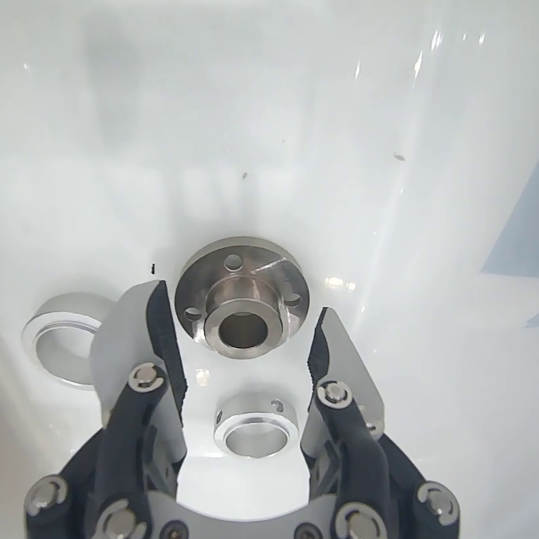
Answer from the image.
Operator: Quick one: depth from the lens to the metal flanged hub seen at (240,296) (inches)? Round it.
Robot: Depth: 5 in.
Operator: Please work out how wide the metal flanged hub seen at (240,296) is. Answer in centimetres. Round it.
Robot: Best guess: 5 cm.
